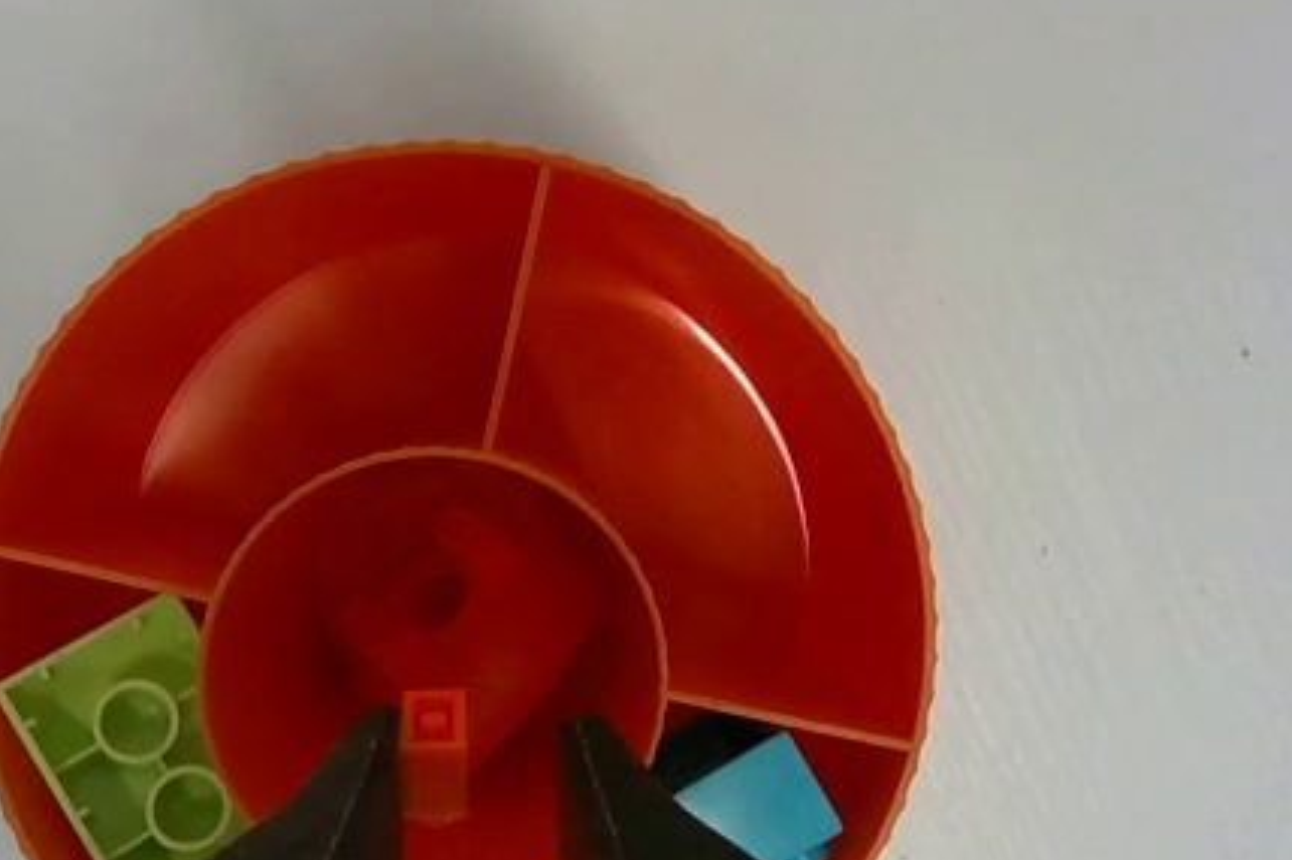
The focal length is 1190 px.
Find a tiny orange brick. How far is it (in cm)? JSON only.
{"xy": [439, 746], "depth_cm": 14.1}
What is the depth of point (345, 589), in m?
0.199
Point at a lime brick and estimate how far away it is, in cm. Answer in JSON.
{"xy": [134, 740], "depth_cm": 18.7}
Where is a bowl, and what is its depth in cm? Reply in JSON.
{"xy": [418, 276], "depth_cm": 23.4}
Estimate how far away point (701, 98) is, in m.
0.259
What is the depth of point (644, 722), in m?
0.161
